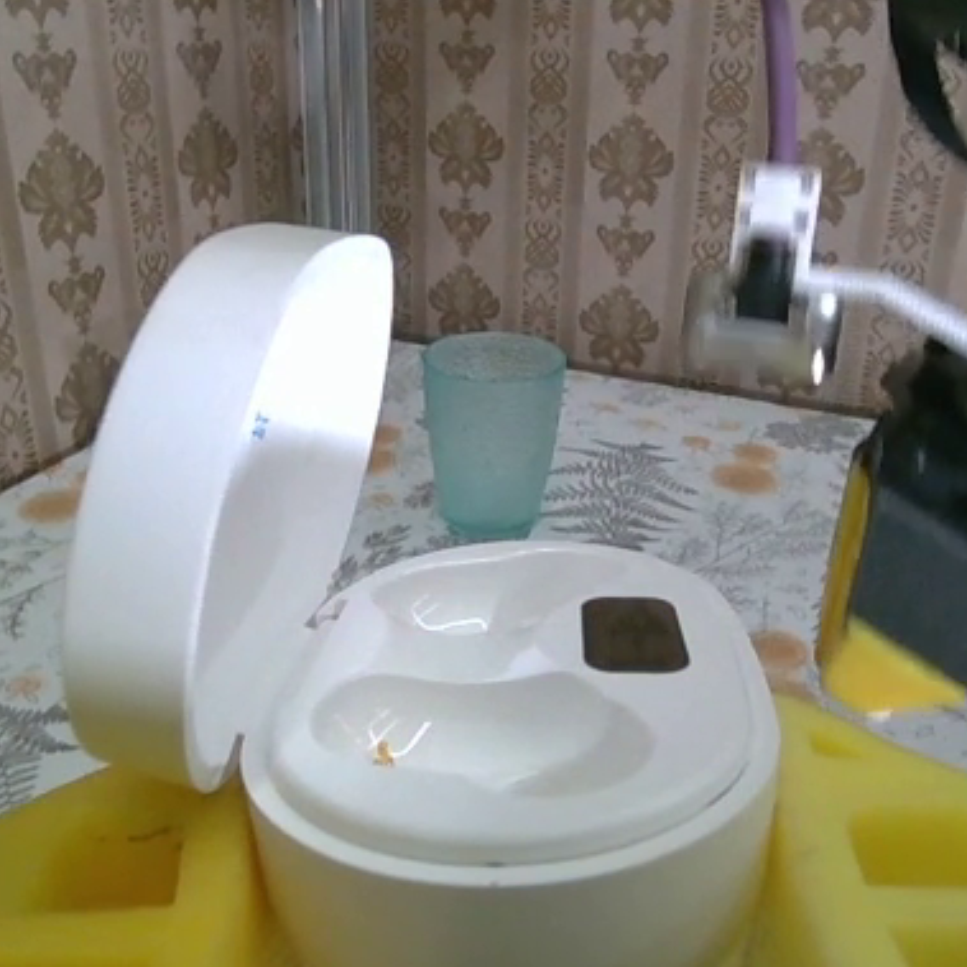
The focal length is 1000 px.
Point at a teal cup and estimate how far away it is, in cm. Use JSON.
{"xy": [496, 435], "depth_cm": 51.5}
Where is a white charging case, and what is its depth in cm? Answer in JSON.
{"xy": [511, 766], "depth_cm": 6.4}
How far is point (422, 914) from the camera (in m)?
0.058
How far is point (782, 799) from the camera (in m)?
0.068
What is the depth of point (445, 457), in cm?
53.3
